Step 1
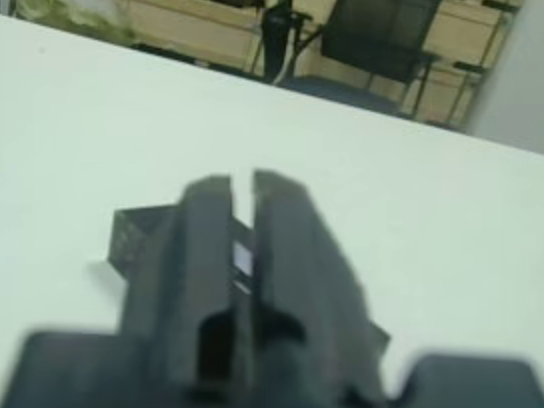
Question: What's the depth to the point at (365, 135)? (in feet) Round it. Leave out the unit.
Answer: 2

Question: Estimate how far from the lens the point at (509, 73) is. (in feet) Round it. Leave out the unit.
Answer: 9

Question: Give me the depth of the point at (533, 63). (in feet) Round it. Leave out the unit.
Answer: 9

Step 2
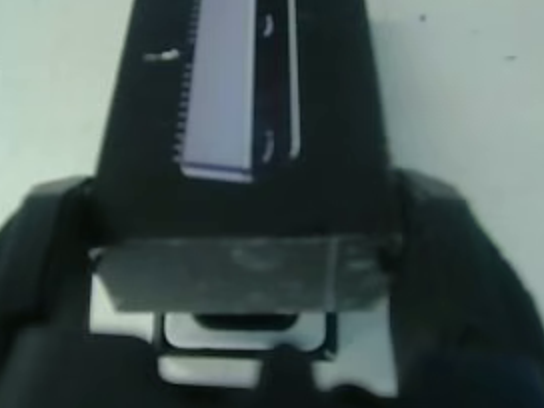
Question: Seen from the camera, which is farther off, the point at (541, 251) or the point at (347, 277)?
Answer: point at (541, 251)

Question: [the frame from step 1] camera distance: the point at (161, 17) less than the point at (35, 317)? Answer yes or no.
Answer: no

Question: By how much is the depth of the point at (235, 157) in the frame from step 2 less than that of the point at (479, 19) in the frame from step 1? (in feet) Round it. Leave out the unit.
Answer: 9

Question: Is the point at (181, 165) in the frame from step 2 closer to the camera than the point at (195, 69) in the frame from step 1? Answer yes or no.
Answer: yes

